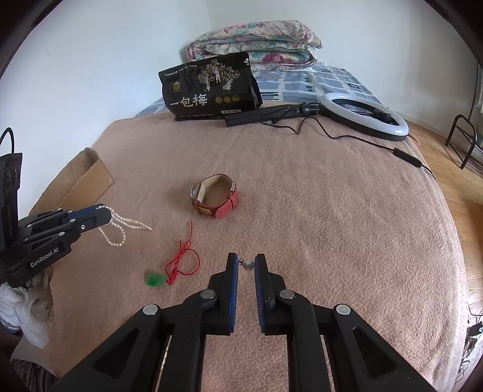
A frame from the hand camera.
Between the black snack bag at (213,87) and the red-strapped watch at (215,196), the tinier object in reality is the red-strapped watch.
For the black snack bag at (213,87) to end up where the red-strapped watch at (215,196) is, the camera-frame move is 28 millimetres to the right, 252 millimetres down and 101 millimetres back.
